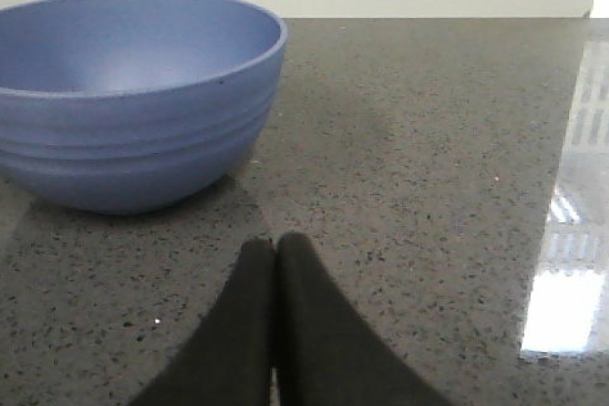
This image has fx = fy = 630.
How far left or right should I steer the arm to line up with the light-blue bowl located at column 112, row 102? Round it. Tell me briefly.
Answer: 6 cm left or so.
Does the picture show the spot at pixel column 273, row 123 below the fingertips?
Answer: No.
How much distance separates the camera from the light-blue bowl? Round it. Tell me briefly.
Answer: About 21 cm from the camera.
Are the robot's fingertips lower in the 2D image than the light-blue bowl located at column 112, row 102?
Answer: Yes.
